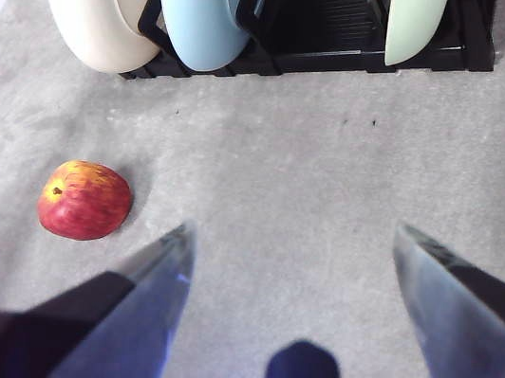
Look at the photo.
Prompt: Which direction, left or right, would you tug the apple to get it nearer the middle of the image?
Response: right

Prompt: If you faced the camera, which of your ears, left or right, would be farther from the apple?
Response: left

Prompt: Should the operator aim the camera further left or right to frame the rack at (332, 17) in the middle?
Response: right

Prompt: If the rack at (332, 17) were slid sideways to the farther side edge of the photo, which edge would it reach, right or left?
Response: left

